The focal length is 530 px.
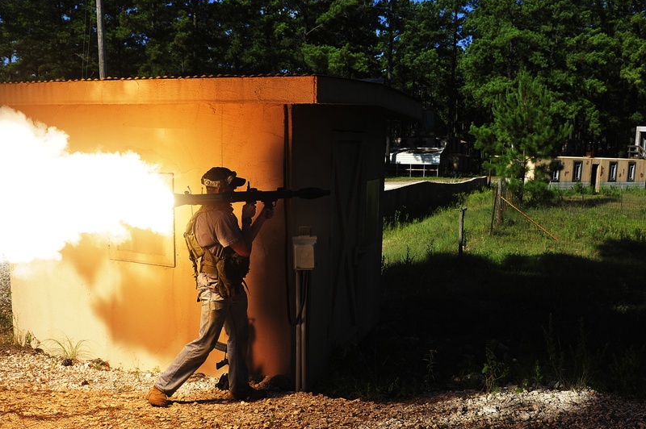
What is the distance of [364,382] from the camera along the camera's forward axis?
5492mm

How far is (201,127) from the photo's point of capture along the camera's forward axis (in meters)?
5.30

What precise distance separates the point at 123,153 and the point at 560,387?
512 centimetres

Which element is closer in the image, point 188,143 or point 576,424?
point 576,424

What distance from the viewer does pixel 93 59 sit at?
101ft

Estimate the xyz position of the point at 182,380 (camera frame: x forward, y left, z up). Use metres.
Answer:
(4.79, 1.27, -1.50)

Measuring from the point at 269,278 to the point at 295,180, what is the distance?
1013mm

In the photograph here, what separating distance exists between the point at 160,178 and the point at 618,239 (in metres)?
13.0

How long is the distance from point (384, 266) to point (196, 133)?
689 cm

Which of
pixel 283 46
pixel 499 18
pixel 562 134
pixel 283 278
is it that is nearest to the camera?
pixel 283 278

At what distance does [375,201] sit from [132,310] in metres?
3.48

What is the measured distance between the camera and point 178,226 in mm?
5467

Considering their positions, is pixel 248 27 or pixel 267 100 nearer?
pixel 267 100

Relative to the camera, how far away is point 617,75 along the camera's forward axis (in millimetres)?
43636

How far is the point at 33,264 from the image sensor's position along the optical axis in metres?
6.35

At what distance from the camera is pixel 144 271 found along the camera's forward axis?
18.7 ft

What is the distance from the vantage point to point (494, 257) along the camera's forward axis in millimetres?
12208

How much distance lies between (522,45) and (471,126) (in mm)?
23123

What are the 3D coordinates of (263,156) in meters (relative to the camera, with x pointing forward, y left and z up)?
(5.13, 0.58, 0.57)

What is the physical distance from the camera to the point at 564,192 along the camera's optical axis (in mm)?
26360

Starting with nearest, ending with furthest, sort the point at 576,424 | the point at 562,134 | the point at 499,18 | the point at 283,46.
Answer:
the point at 576,424, the point at 562,134, the point at 283,46, the point at 499,18

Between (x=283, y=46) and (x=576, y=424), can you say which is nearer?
(x=576, y=424)

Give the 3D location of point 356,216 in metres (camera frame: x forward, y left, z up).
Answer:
(6.63, -0.41, -0.02)
